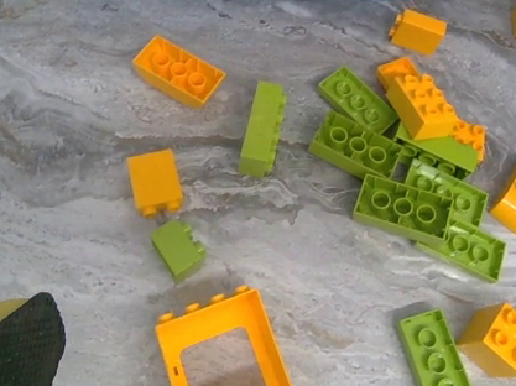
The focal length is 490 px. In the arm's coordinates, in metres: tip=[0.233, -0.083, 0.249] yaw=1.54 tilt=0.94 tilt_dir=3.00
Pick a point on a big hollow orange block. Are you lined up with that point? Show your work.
Big hollow orange block: at (236, 379)
Going straight down, the gripper lands at: (233, 377)
Gap right in the image ≈ 0.002 m
Gap up in the image ≈ -0.001 m
Image right, in the arm's axes = (cos(yaw), sin(yaw)) = (cos(1.54), sin(1.54)) = (0.031, 1.000)
Image up, in the arm's axes = (-sin(yaw), cos(yaw)) = (-1.000, 0.031)
Move = gap right × image right + gap up × image up = 0.002 × (0.031, 1.000) + (-0.001) × (-1.000, 0.031) = (0.001, 0.002) m
Goal = tip + move = (0.233, -0.083) + (0.001, 0.002) = (0.234, -0.081) m
Distance to move = √(0.001² + 0.002²) = 0.002 m
Lined up (within 0.02 m)? 0.002 < 0.02, so yes
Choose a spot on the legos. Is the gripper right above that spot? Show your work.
Legos: at (404, 205)
Going straight down, the gripper lands at: (233, 377)
Gap right in the image ≈ 0.115 m
Gap up in the image ≈ 0.112 m
Image right, in the arm's axes = (cos(yaw), sin(yaw)) = (cos(1.54), sin(1.54)) = (0.031, 1.000)
Image up, in the arm's axes = (-sin(yaw), cos(yaw)) = (-1.000, 0.031)
Move = gap right × image right + gap up × image up = 0.115 × (0.031, 1.000) + 0.112 × (-1.000, 0.031) = (-0.108, 0.118) m
Goal = tip + move = (0.233, -0.083) + (-0.108, 0.118) = (0.125, 0.035) m
Distance to move = √((-0.108)² + 0.118²) = 0.160 m
Lined up (within 0.02 m)? 0.160 ≥ 0.02, so no
